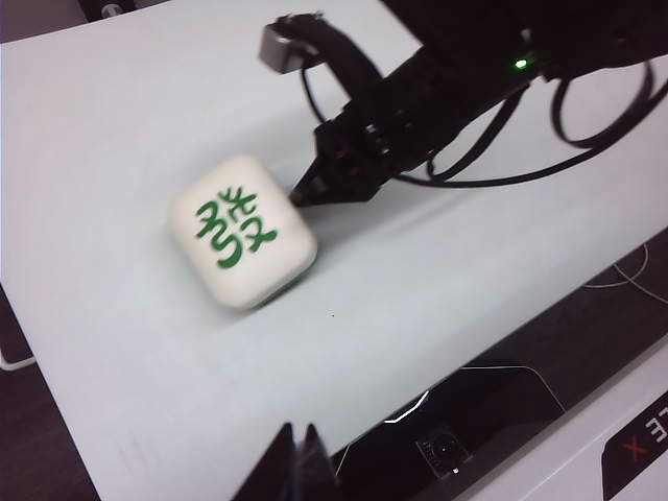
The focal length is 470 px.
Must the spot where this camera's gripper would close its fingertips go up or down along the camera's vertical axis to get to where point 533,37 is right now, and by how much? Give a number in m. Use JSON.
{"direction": "up", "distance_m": 0.146}

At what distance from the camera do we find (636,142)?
0.489 metres

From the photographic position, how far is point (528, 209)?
0.448 meters

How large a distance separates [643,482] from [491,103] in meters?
0.259

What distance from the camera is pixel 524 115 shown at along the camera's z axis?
0.480 metres

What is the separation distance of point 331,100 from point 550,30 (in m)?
0.255

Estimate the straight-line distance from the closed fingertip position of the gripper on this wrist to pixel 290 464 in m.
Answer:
0.006

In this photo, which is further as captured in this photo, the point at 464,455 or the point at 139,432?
the point at 464,455

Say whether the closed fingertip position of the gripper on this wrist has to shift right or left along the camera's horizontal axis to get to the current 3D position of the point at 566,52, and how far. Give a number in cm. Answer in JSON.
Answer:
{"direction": "right", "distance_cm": 11.9}

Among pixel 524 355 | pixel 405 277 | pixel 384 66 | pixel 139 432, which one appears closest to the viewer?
pixel 139 432

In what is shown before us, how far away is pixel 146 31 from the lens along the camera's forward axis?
1.494ft

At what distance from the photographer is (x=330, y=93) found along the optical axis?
0.460m

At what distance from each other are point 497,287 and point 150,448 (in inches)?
12.09

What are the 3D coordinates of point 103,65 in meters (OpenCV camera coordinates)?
(-0.220, -0.172, 0.439)

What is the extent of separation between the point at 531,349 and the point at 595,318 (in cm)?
19.5

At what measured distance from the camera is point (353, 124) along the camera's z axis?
30.7 cm

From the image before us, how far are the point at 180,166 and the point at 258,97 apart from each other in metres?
0.100

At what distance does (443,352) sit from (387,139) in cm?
19.1

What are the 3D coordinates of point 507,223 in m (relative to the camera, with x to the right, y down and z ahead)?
(0.153, -0.026, 0.441)

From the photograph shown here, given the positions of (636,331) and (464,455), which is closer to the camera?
(464,455)

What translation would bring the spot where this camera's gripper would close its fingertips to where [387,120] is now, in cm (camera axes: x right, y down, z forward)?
(3.7, -11.9, 19.9)

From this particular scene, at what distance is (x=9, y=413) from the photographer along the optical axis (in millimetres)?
958

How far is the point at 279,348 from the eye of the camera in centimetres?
38.0

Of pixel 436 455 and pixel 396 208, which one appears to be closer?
pixel 396 208

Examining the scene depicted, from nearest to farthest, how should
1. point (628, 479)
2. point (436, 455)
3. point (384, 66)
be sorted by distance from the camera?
point (628, 479) < point (384, 66) < point (436, 455)

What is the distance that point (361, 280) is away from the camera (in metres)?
0.406

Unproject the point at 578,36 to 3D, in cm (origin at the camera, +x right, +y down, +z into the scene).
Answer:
(11.2, -10.2, 22.5)
